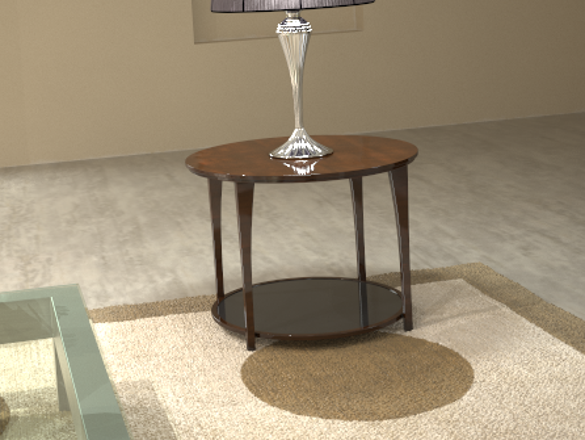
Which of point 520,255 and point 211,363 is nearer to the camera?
point 211,363

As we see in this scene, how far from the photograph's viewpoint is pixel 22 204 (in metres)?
5.42

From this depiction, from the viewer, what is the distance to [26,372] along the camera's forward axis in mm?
6450

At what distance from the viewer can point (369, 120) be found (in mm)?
6987

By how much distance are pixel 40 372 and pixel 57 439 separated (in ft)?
1.21

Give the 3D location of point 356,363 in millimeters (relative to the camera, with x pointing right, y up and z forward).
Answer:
(162, -366, 3120)

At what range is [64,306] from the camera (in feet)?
20.6

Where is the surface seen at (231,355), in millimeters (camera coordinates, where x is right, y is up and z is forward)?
(-168, -362, 3223)

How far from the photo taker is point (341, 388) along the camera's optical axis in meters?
2.97

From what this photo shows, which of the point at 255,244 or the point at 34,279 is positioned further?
the point at 255,244

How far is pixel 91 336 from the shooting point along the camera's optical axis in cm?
612

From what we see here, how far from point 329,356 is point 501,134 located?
3744mm

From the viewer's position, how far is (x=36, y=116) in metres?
6.45

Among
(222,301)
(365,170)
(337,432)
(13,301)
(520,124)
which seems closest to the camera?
(337,432)

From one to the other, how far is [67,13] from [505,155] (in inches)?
98.7

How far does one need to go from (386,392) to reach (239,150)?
3.05 feet

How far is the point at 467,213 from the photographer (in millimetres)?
4807

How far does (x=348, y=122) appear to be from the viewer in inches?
274

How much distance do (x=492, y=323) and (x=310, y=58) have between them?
12.0ft

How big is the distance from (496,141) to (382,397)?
12.4 feet

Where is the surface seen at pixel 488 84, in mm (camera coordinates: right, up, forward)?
(1196, 826, 7151)

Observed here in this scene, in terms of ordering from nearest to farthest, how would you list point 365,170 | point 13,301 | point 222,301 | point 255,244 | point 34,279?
point 365,170 < point 222,301 < point 34,279 < point 255,244 < point 13,301
